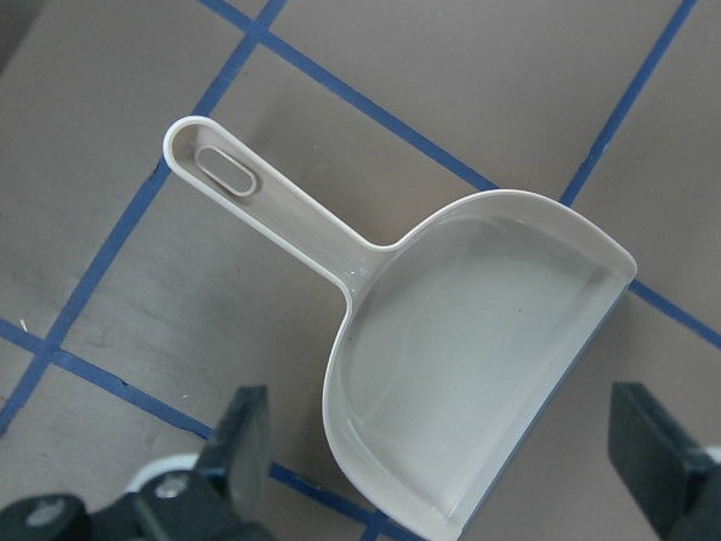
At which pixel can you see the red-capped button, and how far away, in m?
I can't tell, because I don't see any red-capped button.
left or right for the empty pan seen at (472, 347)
Right.
